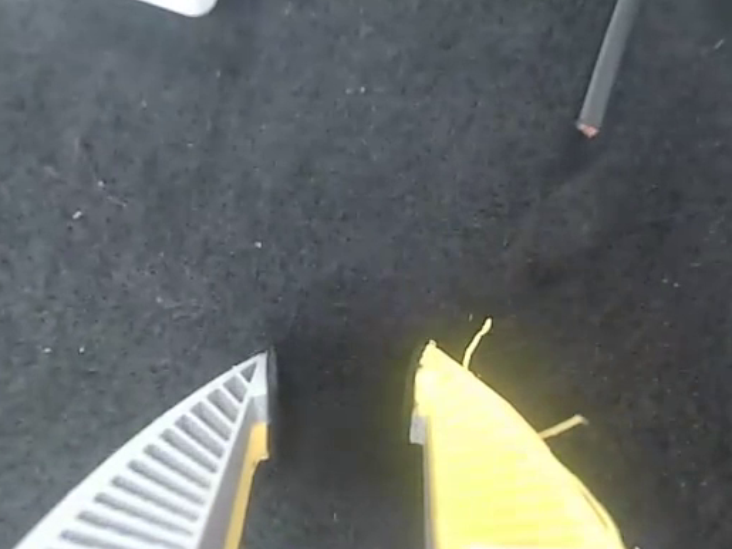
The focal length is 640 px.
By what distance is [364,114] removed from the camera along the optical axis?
0.113m

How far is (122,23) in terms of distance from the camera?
0.106 m

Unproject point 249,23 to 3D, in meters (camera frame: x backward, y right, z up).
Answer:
(-0.108, -0.019, 0.042)

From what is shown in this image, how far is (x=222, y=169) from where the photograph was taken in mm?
112

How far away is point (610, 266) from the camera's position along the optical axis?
123mm

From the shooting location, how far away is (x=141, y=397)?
4.68 inches

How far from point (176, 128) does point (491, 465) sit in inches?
2.94

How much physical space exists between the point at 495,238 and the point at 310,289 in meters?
0.035

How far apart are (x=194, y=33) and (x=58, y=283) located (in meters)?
0.049

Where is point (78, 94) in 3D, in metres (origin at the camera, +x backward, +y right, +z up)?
(-0.107, -0.048, 0.030)

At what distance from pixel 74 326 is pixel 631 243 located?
103 millimetres

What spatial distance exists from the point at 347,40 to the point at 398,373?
0.060 metres

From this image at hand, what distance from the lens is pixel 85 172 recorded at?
11.0 centimetres

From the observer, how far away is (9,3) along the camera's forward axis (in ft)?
0.339

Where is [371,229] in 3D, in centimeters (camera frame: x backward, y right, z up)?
(-11.7, 0.1, 0.8)

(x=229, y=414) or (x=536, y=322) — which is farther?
(x=536, y=322)

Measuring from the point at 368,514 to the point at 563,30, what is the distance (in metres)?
0.097

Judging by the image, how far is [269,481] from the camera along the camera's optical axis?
0.125m

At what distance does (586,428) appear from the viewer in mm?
129
